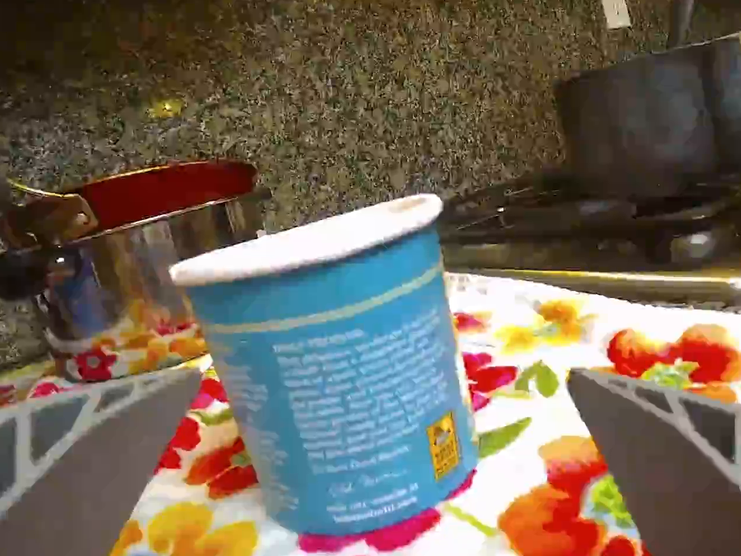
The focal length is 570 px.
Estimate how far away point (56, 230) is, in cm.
35.0
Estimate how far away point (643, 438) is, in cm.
8.7
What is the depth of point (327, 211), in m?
0.760
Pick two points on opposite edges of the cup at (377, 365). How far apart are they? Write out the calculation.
Real size ≈ 6.7 cm
Endpoints: (232, 408), (457, 343)
Size in the image = √((457 - 232)² + (408 - 343)²) = 234 px
